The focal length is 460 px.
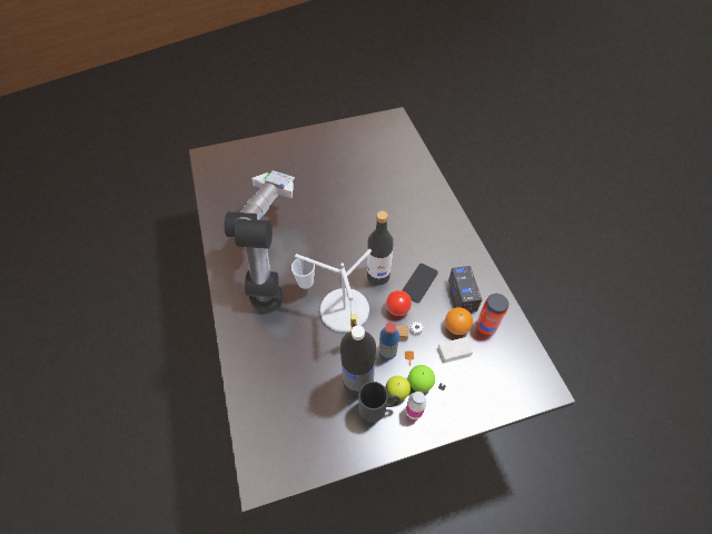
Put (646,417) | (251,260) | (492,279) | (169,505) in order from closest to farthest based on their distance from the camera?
(251,260), (492,279), (169,505), (646,417)

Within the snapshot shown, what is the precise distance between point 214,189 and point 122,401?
0.96 m

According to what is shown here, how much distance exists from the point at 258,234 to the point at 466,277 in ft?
2.12

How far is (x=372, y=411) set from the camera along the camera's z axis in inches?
46.10

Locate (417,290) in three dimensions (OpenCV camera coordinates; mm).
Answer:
(198, 77, 1480)

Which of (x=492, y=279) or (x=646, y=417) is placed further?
(x=646, y=417)

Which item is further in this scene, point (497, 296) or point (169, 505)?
point (169, 505)

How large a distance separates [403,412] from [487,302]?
0.39 meters

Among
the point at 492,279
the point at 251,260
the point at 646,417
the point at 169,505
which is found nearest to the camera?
the point at 251,260

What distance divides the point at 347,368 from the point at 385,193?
2.624ft

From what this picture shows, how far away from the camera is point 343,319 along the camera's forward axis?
141.5 cm

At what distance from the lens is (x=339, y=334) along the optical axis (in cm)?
140.3

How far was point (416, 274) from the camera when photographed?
4.975ft

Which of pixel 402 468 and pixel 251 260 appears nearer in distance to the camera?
pixel 251 260

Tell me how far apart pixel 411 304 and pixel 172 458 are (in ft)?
3.71

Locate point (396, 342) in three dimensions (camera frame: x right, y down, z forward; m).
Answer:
(0.112, 0.207, 1.272)

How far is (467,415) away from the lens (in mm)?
1261

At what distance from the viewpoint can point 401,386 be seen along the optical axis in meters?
1.24

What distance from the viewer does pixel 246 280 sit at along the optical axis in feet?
4.47

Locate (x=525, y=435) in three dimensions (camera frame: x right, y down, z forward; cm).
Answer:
(66.6, 66.2, 181.4)

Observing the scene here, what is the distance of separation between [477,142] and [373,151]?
1177mm

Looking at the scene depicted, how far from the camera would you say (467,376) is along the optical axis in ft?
4.34

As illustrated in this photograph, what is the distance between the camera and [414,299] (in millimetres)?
1461
